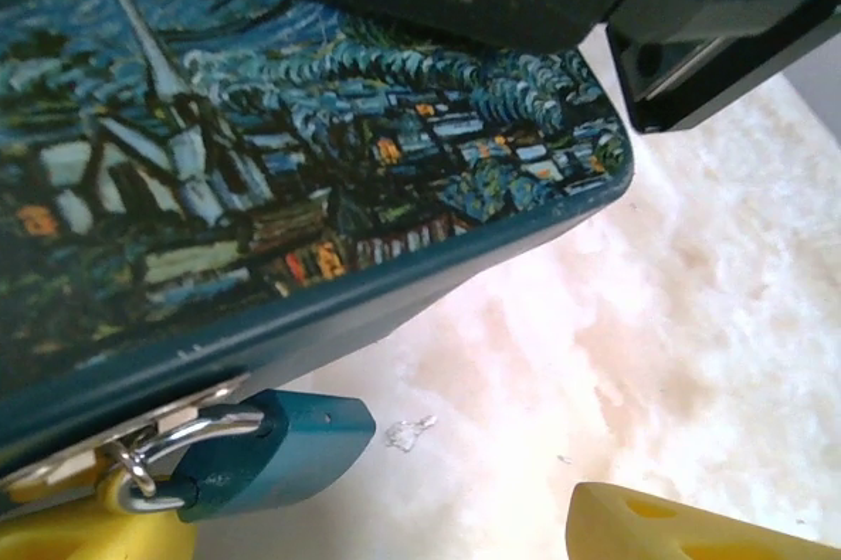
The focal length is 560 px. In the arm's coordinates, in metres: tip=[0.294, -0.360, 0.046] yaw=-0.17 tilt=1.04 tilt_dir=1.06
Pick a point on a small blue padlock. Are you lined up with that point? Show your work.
Small blue padlock: at (268, 451)
Where the gripper would land, going straight down: (310, 525)
Offset right in the picture ~ -0.022 m
Offset up in the picture ~ 0.005 m
Picture right, in the arm's axes = (cos(yaw), sin(yaw)) = (cos(-0.17), sin(-0.17)) = (0.986, -0.169)
Picture up, in the arm's axes = (-sin(yaw), cos(yaw)) = (0.169, 0.986)
Move = offset right * picture right + offset up * picture up = -0.022 * (0.986, -0.169) + 0.005 * (0.169, 0.986) = (-0.021, 0.009) m
New position = tip + move = (0.294, -0.360) + (-0.021, 0.009) = (0.273, -0.351) m
Distance to move = sqrt((-0.021)**2 + 0.009**2) = 0.023 m
Lined up (within 0.02 m)? 0.023 >= 0.02, so no
